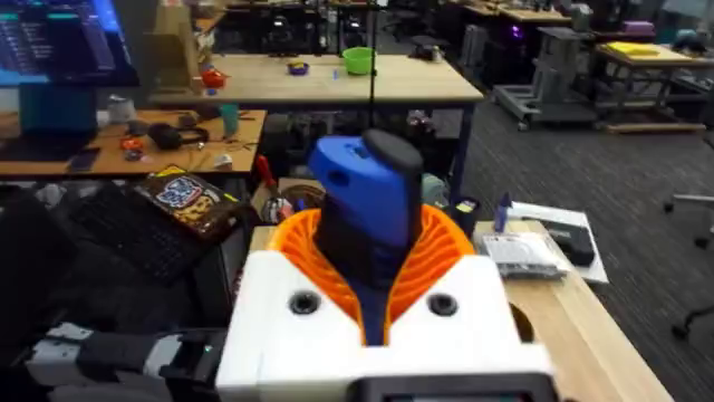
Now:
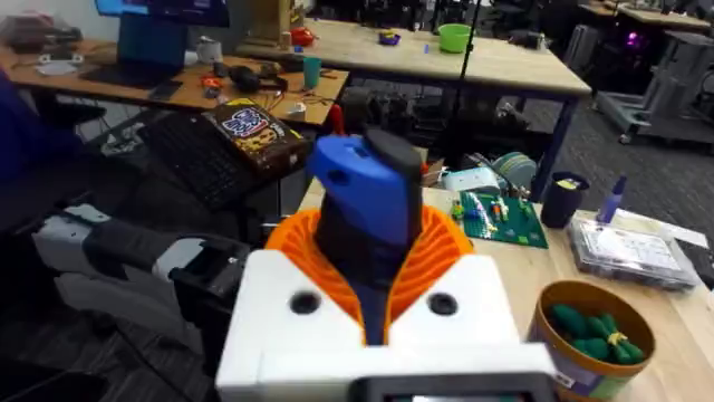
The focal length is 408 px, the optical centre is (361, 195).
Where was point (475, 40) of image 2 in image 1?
[378, 60]
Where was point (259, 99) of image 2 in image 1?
[183, 157]
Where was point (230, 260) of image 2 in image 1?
[206, 348]
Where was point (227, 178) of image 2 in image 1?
[172, 250]
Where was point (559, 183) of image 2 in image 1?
[458, 207]
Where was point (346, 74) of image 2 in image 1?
[263, 113]
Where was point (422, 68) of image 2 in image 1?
[333, 96]
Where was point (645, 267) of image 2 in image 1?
[530, 266]
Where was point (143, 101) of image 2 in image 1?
[62, 175]
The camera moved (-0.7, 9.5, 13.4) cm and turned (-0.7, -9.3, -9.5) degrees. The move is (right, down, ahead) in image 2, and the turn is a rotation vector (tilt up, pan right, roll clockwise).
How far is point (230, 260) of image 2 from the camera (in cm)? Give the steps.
Match in image 1: (206, 348)
Lens distortion: small
With the camera's turn undone = (206, 348) rotated by (0.7, 9.3, 9.5) degrees = (257, 314)
Shift in y = 314 - 260 = 54 px
Pixels from centre = 314 - 195 = 119 px
Depth = (focal length * move down - pixels from centre * move ahead) / shift = (408 * 9.5 - 119 * 13.4) / 54 = (3876 - 1594.6) / 54 = 2281.4 / 54 = 42.2 cm
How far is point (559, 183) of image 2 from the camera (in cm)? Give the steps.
Match in image 1: (458, 207)
Lens distortion: small
With the camera's turn undone = (458, 207) rotated by (0.7, 9.3, 9.5) degrees = (528, 225)
Shift in y = 225 - 183 = 42 px
Pixels from centre = 225 - 195 = 30 px
Depth = (focal length * move down - pixels from centre * move ahead) / shift = (408 * 9.5 - 30 * 13.4) / 42 = (3876 - 402) / 42 = 3474 / 42 = 82.7 cm
